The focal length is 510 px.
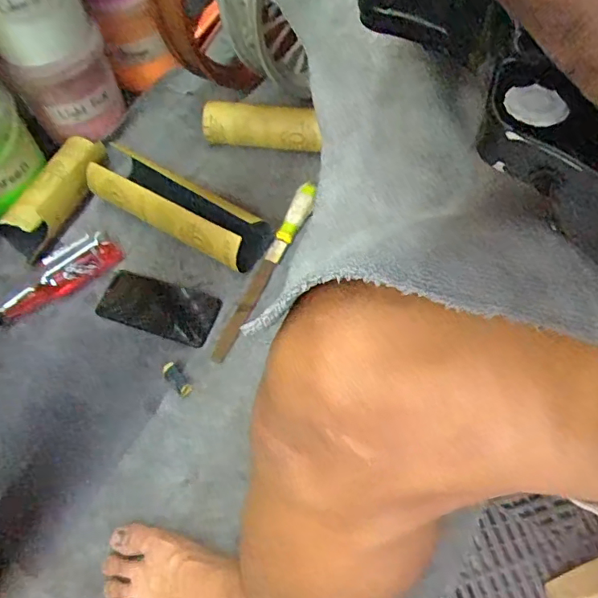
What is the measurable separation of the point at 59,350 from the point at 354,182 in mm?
556

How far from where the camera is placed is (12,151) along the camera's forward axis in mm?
748

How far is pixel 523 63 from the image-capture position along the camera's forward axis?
18.8cm

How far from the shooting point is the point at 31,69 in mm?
751

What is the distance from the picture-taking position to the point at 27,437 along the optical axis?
2.141 feet

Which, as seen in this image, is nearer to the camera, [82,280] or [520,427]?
[520,427]

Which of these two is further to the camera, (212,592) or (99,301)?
(99,301)

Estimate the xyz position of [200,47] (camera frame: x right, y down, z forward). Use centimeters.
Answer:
(-14.9, -38.1, 78.1)

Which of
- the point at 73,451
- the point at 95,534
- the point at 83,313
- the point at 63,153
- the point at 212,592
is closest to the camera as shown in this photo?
the point at 212,592

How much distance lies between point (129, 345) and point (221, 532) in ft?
0.901

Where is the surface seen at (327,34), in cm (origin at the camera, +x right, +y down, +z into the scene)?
(1.9, -17.3, 33.7)

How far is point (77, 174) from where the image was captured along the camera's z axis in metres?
0.798

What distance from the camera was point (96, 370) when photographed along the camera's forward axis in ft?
2.274

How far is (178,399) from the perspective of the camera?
0.646 m

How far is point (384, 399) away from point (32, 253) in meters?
0.729

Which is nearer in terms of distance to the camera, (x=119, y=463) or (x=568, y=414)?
(x=568, y=414)

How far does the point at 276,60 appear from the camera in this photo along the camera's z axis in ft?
2.695

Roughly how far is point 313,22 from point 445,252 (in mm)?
235

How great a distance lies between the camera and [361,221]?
29.3 cm

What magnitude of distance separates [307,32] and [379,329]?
0.257m

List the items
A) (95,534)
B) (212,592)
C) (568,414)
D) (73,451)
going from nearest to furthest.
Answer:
(568,414), (212,592), (95,534), (73,451)

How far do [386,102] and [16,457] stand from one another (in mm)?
607

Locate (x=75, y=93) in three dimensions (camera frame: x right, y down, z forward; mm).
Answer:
(-353, -325, 815)
